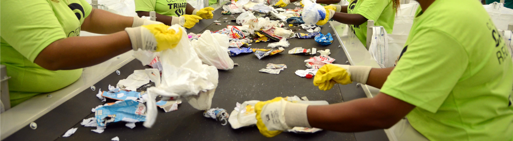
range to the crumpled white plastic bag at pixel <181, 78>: 1100 mm
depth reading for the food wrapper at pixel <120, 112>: 1284 mm
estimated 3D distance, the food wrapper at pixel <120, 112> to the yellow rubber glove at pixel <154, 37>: 364 mm
